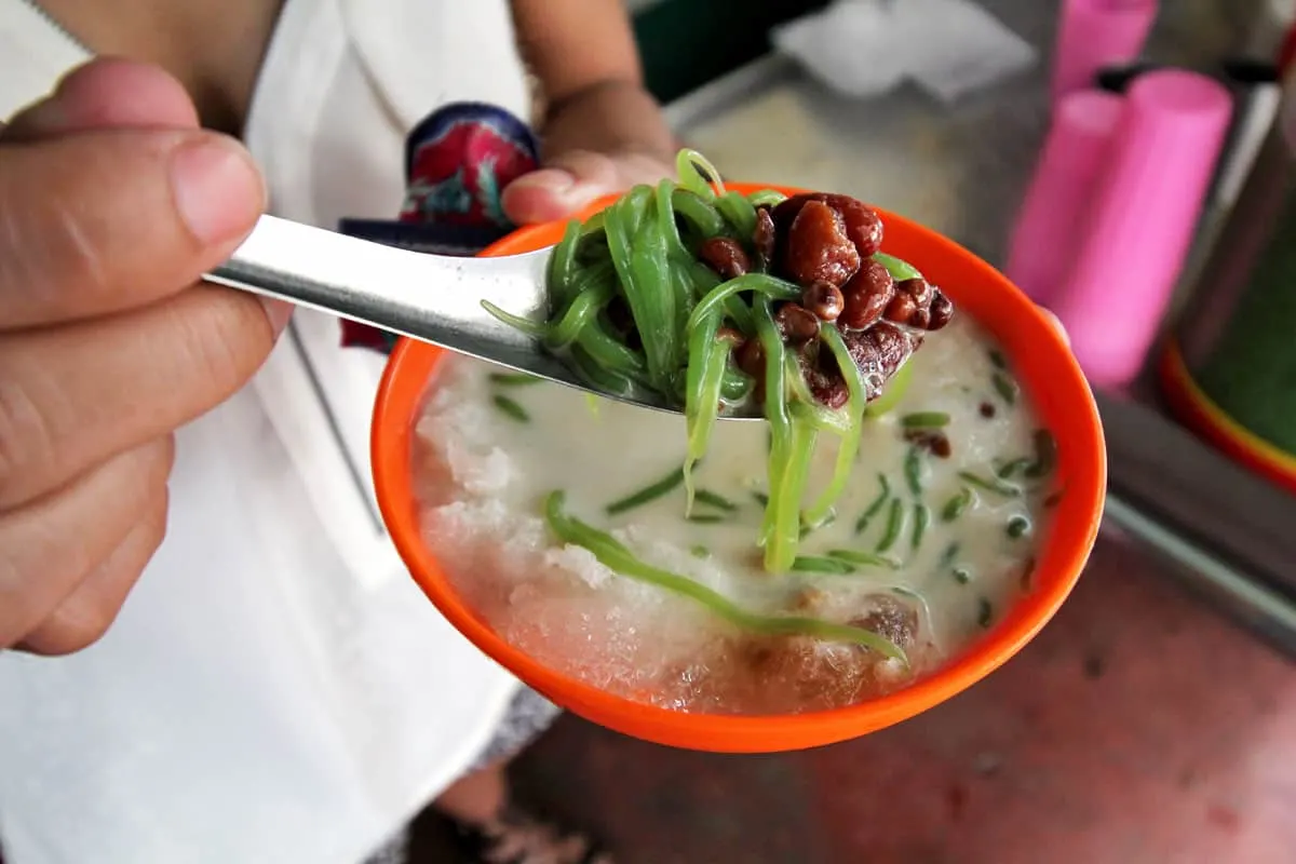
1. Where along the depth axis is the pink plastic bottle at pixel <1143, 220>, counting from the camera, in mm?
379
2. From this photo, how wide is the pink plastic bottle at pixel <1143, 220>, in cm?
2.8
